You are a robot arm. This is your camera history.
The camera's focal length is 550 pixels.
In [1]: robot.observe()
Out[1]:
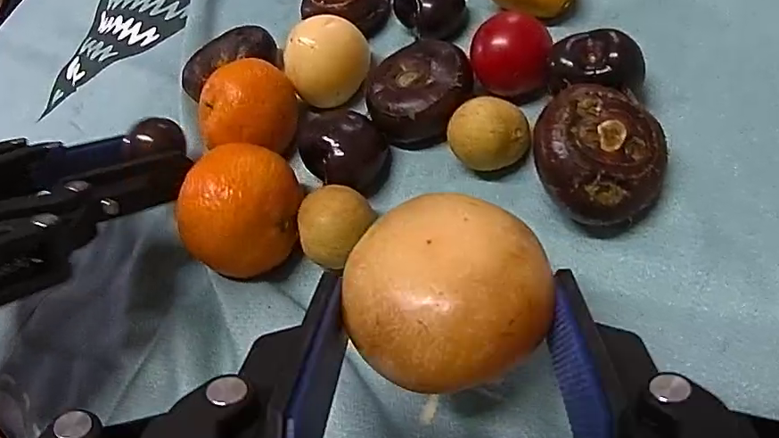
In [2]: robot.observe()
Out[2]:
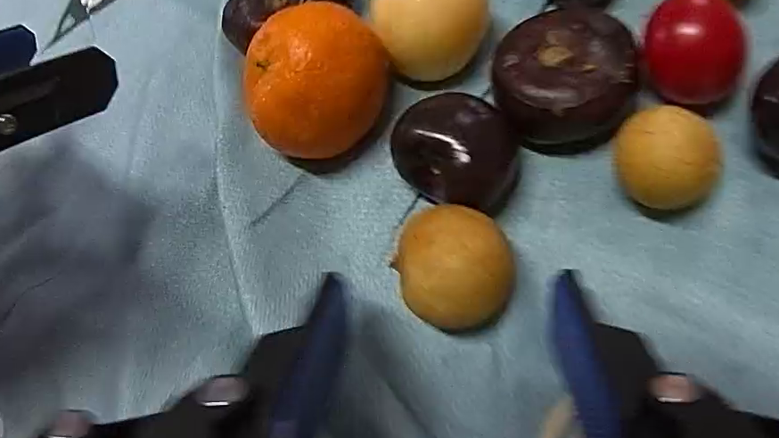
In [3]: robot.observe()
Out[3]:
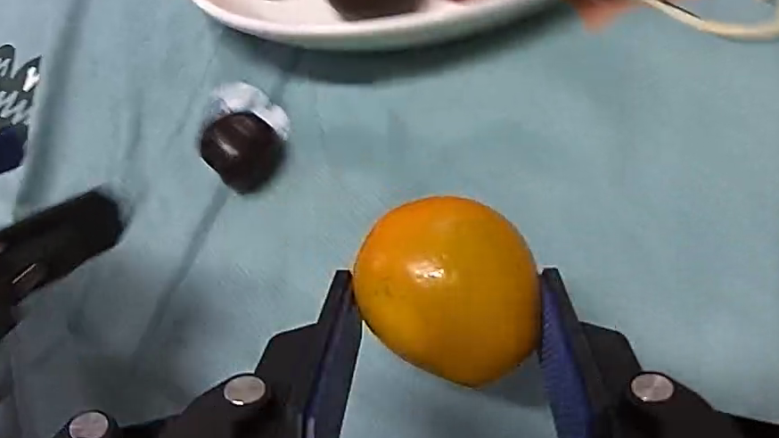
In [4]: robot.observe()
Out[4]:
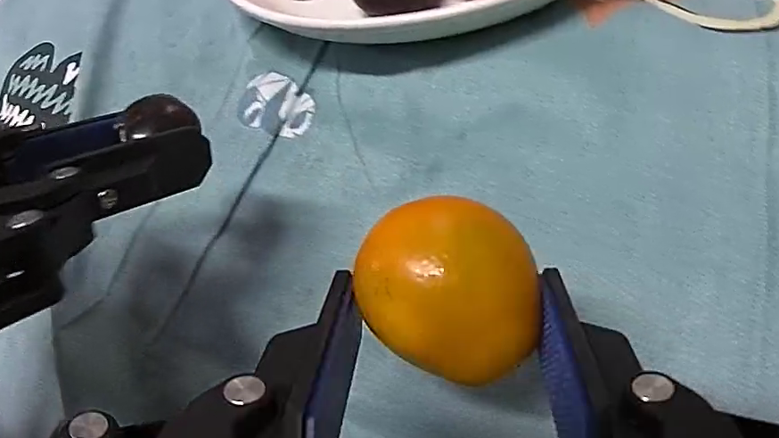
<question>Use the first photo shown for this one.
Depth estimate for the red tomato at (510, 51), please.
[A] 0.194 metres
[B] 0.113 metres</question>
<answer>A</answer>
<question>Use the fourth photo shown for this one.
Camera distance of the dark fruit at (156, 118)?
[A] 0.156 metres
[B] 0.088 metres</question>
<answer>A</answer>
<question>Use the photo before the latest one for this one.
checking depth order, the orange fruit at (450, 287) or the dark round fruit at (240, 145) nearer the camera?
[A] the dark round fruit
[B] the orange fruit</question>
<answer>B</answer>
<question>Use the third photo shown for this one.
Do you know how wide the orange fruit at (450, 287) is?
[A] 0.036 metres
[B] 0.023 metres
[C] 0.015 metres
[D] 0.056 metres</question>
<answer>A</answer>
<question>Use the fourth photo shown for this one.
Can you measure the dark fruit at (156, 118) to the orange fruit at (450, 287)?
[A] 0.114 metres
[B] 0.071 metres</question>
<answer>A</answer>
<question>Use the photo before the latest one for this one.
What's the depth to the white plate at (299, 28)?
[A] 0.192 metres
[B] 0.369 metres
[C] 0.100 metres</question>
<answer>A</answer>
